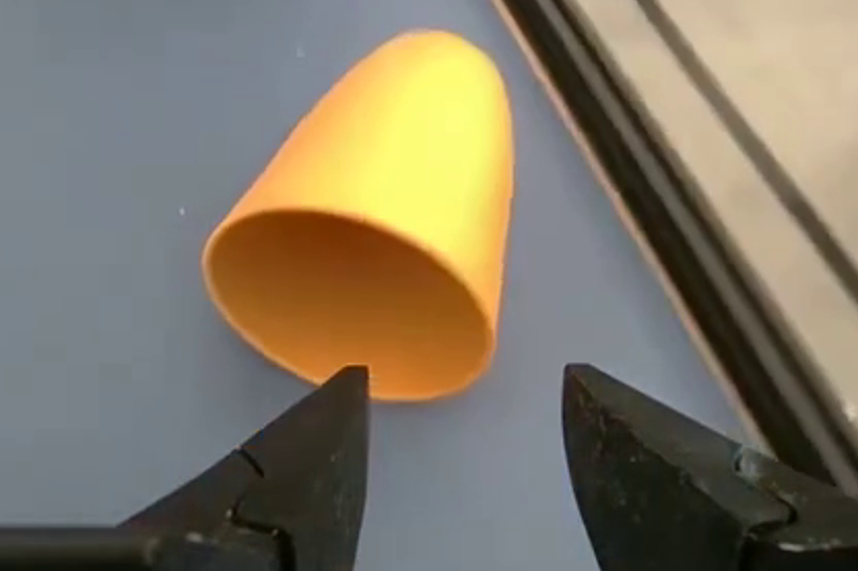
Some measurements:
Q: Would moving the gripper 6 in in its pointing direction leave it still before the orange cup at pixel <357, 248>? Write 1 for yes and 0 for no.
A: 0
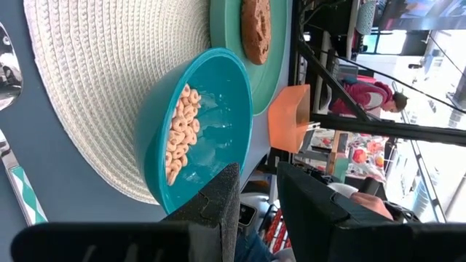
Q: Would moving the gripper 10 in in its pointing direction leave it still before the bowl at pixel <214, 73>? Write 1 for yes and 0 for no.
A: 0
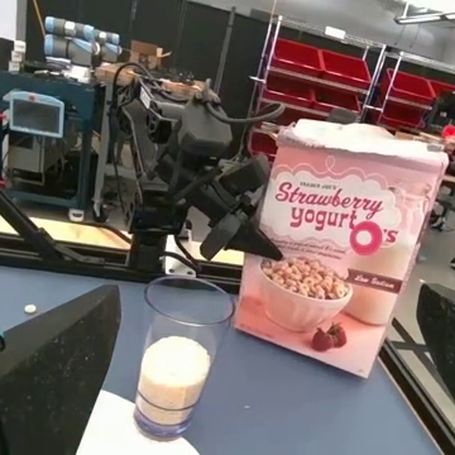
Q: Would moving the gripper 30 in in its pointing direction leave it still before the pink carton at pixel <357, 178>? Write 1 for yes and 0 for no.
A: 0
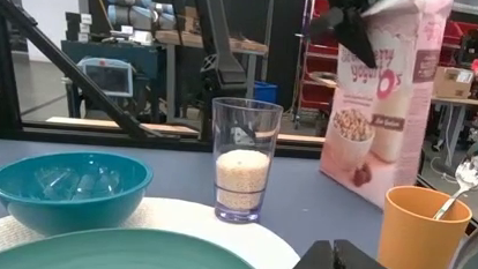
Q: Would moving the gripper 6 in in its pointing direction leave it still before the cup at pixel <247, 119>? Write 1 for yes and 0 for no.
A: 1
